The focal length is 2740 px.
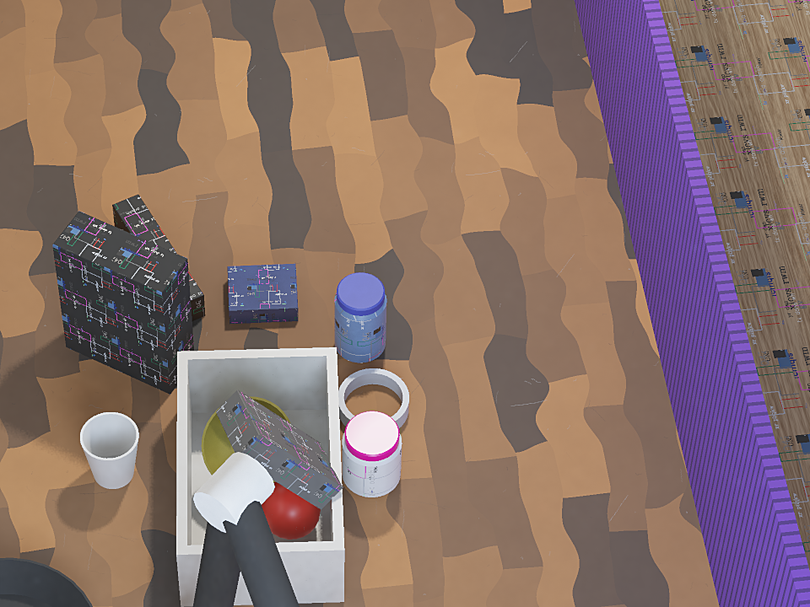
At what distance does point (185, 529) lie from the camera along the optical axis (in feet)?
10.75

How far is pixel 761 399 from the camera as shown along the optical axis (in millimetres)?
3104

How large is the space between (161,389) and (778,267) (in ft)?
4.79

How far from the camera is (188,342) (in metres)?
3.53

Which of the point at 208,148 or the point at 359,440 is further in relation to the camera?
the point at 208,148

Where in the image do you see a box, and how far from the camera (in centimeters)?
[123,300], 342.7 centimeters

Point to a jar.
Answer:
[371, 454]

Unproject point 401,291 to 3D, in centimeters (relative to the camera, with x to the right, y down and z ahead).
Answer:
(-0.5, -1.6, 365.3)

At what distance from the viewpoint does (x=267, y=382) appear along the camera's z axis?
347.7cm

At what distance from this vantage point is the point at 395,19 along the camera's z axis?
12.962 feet

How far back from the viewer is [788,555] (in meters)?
2.98

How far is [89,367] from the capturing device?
3567 mm

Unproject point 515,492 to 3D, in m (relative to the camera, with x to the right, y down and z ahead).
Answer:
(0.139, 0.240, 3.462)

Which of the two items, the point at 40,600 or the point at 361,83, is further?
the point at 361,83

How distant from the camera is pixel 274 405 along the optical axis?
133.69 inches

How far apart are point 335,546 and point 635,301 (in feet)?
2.04

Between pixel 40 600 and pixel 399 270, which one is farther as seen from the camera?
pixel 399 270

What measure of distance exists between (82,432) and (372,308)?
40.0cm

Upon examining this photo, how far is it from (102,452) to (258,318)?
0.952ft
